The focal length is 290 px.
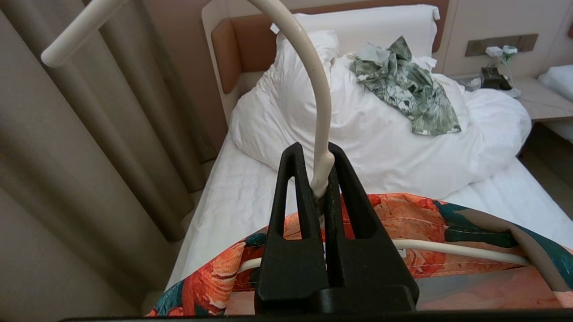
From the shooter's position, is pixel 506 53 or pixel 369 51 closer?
pixel 369 51

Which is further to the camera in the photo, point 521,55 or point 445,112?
point 521,55

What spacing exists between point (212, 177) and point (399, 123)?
75.3cm

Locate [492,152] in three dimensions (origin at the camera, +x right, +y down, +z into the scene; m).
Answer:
(0.686, -0.045, 0.972)

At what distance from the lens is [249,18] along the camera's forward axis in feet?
5.016

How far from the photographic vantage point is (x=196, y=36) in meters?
1.698

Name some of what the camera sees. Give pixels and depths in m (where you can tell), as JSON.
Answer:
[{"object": "bunched duvet", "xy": [358, 134], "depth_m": 0.923}, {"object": "green-and-white leaf-print garment", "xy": [402, 84], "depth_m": 0.903}, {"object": "cream hanger", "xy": [320, 89]}]

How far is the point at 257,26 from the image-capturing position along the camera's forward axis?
1541 millimetres

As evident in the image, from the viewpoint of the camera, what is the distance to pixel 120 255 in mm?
1183

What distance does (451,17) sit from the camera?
63.64 inches

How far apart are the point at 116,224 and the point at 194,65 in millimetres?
1099

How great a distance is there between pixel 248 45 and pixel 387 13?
0.729m

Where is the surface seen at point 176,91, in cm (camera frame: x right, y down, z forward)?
(-72.9, -48.5, 189.2)

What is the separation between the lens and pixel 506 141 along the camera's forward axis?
100.2cm

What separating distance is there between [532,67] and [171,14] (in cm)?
217.7

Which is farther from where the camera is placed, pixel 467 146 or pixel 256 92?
pixel 256 92

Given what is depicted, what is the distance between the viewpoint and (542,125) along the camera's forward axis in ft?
5.824

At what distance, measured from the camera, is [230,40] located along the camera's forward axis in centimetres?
152.2
